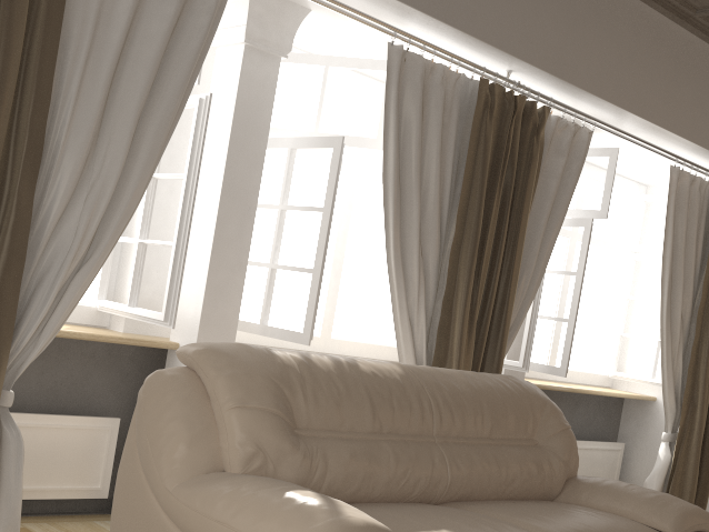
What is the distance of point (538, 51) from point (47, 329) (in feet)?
8.59

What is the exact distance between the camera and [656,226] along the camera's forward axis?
284 inches

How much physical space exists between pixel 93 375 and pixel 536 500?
75.3 inches

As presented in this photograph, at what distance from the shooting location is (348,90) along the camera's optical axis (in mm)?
5275

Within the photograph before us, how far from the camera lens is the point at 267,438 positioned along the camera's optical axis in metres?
2.85

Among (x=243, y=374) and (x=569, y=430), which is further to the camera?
(x=569, y=430)

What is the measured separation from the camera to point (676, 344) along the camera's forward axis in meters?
6.12

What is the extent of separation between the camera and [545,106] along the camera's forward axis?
16.0ft

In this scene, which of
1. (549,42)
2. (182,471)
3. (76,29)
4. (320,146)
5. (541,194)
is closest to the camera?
(182,471)

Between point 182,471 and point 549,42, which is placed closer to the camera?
point 182,471

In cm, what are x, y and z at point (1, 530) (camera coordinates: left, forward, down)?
(117, 318, 88)

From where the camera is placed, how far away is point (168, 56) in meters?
3.53

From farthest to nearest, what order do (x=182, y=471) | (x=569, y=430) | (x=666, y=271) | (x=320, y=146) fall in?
(x=666, y=271) → (x=320, y=146) → (x=569, y=430) → (x=182, y=471)

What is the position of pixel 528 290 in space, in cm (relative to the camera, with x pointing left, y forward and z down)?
(-89, 507, 13)

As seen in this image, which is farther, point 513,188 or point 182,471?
point 513,188

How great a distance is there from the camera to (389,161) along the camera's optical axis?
4.28 m

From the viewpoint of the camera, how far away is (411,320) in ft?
14.7

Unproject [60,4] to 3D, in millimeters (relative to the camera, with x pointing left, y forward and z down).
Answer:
(924, 3119, -819)

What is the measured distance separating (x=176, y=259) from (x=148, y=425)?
0.99 meters

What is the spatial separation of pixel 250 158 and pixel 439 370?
1.24m

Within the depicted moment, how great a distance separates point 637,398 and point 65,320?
4623 mm

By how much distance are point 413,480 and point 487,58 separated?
219 cm

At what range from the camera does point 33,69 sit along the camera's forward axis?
3083mm
